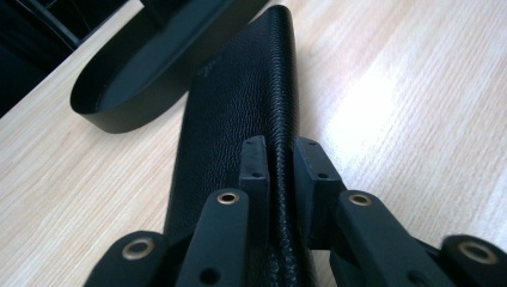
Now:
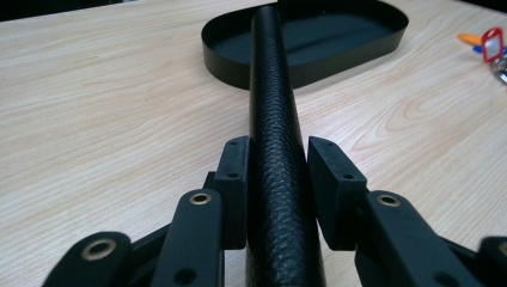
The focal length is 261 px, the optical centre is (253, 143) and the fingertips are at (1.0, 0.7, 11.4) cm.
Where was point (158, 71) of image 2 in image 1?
[58, 150]
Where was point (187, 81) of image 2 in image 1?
[80, 151]
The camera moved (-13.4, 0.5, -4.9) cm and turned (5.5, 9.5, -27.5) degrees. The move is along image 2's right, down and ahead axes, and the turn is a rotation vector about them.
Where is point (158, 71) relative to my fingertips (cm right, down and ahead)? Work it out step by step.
In image 1: (58, 150)
Lens distortion: small
Without the rotation = (58, 150) rotated by (-5.5, -9.5, 27.5) degrees = (1, 62)
Shift in x = 1 − 158 = -157 px
Pixels from centre = 1 − 253 = -252 px
Depth = (focal length × move right − pixels from centre × move ahead) / shift = (261 × (-13.4) − (-252) × (-4.9)) / (-157) = (-3497.4 − 1234.8) / (-157) = -4732.2 / (-157) = 30.1 cm
Right of the camera ≈ -11.1 cm
Down from the camera ≈ -8.4 cm
Offset = (right, down, depth) − fingertips = (-11.1, -8.4, 30.1) − (1.0, 0.7, 11.4) = (-12.1, -9.1, 18.7) cm
Between the fingers? no
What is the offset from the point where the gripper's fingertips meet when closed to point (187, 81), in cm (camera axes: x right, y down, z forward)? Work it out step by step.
In image 1: (80, 151)
Lens distortion: small
Without the rotation = (80, 151) rotated by (-5.5, -9.5, 27.5) degrees = (25, 76)
Shift in x = 25 − 187 = -162 px
Pixels from centre = 25 − 253 = -228 px
Depth = (focal length × move right − pixels from centre × move ahead) / shift = (261 × (-13.4) − (-228) × (-4.9)) / (-162) = (-3497.4 − 1117.2) / (-162) = -4614.6 / (-162) = 28.5 cm
Right of the camera = (x − centre x) × depth / focal length = (187 − 253) × 28.5 / 261 = -7.2 cm
Down from the camera = (y − centre y) × depth / focal length = (81 − 143) × 28.5 / 261 = -6.8 cm
Offset = (right, down, depth) − fingertips = (-7.2, -6.8, 28.5) − (1.0, 0.7, 11.4) = (-8.2, -7.5, 17.1) cm
Between the fingers? no
